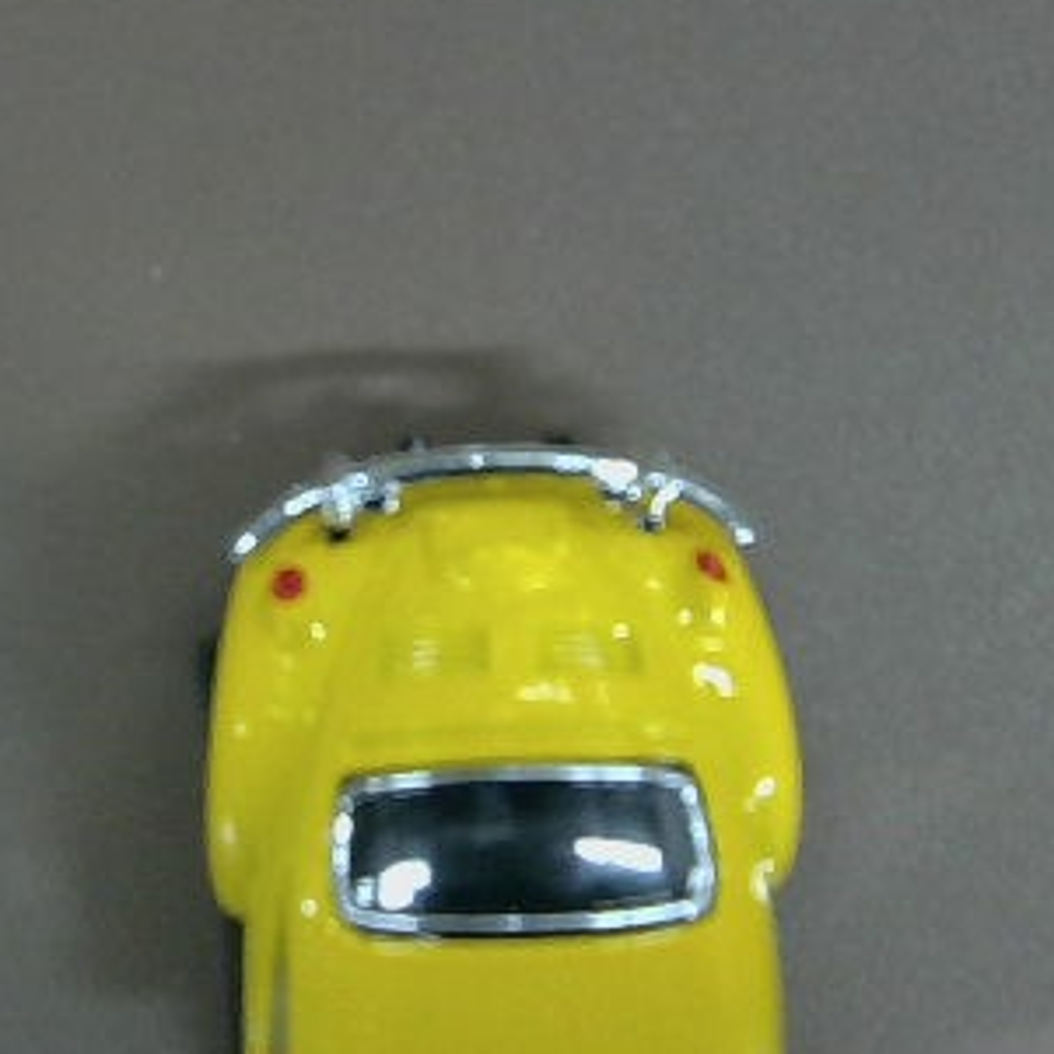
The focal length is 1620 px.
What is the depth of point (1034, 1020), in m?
0.154
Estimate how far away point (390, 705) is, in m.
0.118
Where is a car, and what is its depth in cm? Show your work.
Position in the image: (509, 751)
Endpoints: (208, 810), (800, 810)
Span in the image = 800 − 208 = 592 px
Physical span ≈ 4.4 cm
Depth = focal length × physical span / span in the image = 1620 × 4.4 / 592 = 12.0 cm
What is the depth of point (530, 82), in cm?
13.8
